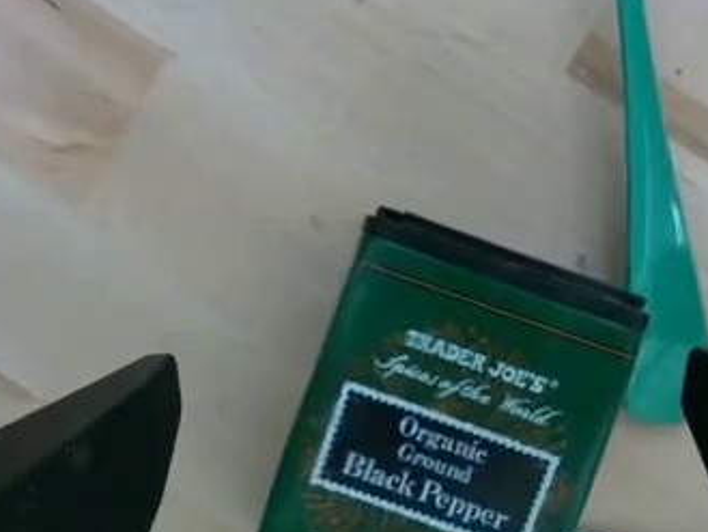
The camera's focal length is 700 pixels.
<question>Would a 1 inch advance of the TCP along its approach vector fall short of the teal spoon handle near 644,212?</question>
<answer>yep</answer>
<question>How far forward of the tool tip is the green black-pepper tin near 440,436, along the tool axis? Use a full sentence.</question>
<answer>The axial distance from the jaws to the green black-pepper tin near 440,436 is 1.8 centimeters.</answer>
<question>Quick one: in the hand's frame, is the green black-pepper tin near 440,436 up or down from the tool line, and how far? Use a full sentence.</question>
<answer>For the arm to point straight at the green black-pepper tin near 440,436, its up/down shift in gripper coordinates is 2.0 centimeters down.</answer>
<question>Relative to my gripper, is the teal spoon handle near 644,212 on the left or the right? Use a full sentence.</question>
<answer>The lateral correction needed for the teal spoon handle near 644,212 is to the right.</answer>
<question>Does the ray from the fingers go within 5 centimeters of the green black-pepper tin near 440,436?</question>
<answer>yep</answer>
